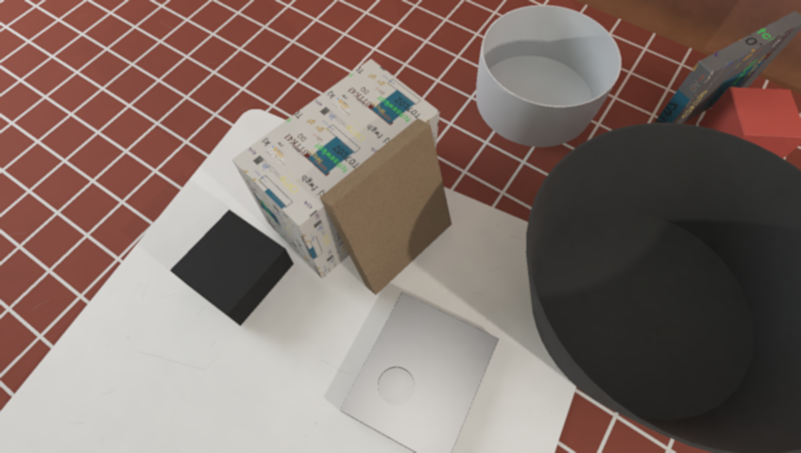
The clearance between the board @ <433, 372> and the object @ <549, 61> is 193 mm.
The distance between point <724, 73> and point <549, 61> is 166 mm.
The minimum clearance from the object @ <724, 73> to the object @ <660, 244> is 75 mm.
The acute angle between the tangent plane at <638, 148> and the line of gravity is 15°.
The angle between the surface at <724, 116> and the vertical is 0°.
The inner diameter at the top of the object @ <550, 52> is 126 mm.
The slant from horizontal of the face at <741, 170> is 75°.
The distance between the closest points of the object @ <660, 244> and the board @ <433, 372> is 32 mm.
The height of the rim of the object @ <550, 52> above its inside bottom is 62 mm.
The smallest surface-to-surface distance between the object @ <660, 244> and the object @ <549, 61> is 60 mm.
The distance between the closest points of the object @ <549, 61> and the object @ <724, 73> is 57 mm.
